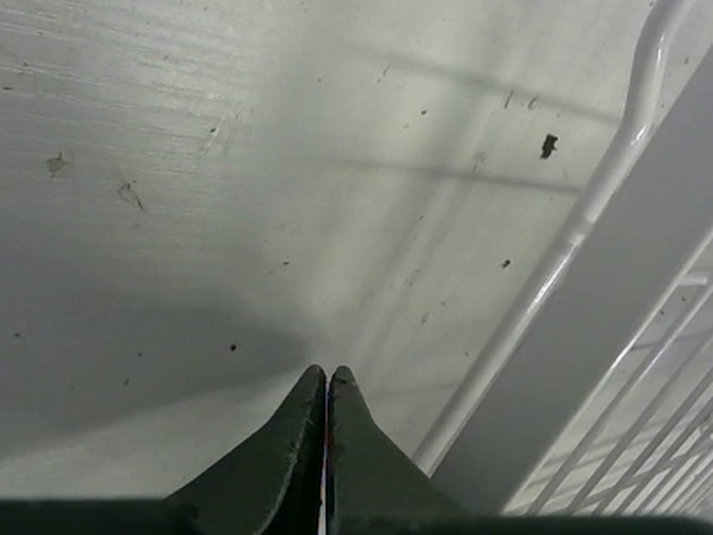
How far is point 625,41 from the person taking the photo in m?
0.151

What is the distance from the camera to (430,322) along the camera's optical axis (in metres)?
0.176

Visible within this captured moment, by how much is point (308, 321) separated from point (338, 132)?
4.5 cm

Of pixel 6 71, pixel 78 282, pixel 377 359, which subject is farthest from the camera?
pixel 377 359

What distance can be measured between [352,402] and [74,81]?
6.6 centimetres

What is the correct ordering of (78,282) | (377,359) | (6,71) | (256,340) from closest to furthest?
(6,71) → (78,282) → (256,340) → (377,359)

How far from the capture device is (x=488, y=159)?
148mm

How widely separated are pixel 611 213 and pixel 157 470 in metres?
0.108

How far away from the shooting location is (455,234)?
0.519 ft

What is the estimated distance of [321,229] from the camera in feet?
0.435

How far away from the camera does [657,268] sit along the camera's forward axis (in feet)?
0.325

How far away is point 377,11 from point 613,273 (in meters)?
0.055

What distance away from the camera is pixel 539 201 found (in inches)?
6.70

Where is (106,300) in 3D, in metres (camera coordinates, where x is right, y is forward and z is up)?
(-0.041, 0.113, -0.005)

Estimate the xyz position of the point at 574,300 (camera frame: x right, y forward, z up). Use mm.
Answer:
(35, 109, -5)

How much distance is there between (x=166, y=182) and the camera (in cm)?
10.6

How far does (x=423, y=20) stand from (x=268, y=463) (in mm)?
75

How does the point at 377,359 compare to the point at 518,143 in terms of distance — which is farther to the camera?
the point at 377,359

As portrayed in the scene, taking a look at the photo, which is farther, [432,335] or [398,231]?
[432,335]

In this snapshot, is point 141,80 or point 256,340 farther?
point 256,340

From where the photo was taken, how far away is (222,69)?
10.0cm

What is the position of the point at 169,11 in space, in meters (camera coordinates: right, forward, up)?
(-0.024, 0.091, 0.034)
